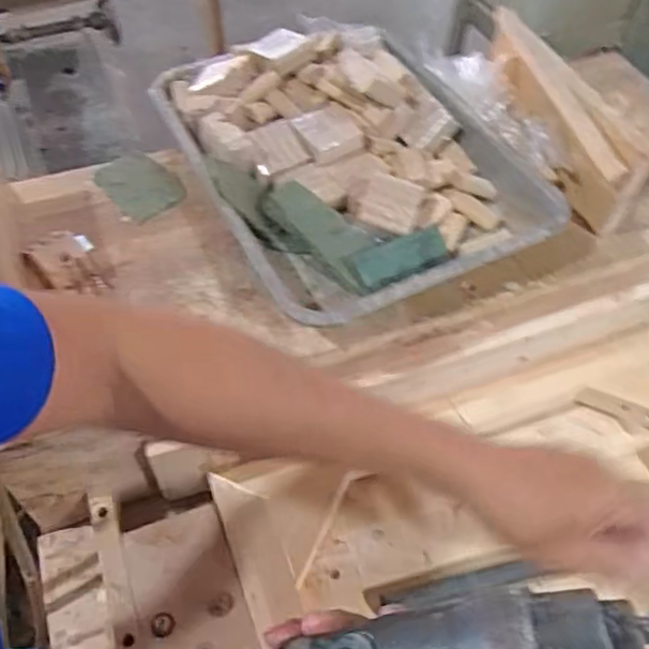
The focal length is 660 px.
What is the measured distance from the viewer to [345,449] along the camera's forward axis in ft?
1.332

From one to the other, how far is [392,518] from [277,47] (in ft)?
1.696

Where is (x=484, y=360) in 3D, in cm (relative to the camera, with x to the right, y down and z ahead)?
(15.9, 3.6, 66.1)

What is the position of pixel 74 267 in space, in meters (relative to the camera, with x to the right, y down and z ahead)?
(-0.231, -0.053, 0.613)

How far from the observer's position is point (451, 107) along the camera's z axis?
0.727 meters

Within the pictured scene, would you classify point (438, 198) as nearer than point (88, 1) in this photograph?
Yes

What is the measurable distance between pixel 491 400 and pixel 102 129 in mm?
974

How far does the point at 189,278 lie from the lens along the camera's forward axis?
24.29 inches

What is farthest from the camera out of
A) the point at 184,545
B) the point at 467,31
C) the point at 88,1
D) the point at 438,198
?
the point at 88,1

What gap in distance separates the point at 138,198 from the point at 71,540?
35.2cm

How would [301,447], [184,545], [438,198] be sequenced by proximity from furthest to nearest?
1. [438,198]
2. [184,545]
3. [301,447]

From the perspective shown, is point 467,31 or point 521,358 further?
point 467,31

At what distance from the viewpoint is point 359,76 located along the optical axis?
721mm

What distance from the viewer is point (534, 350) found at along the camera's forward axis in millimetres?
681

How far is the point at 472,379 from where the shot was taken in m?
0.675

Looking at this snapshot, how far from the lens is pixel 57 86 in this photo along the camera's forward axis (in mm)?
1494

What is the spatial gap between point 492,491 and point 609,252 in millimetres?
341

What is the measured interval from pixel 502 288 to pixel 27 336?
420 millimetres

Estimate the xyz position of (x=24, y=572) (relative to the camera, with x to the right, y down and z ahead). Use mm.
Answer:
(-256, 211, 567)

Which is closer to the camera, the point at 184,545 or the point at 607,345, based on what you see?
the point at 184,545

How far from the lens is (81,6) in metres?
1.599

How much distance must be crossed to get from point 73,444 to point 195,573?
14.9 cm

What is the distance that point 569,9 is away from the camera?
1.159 m
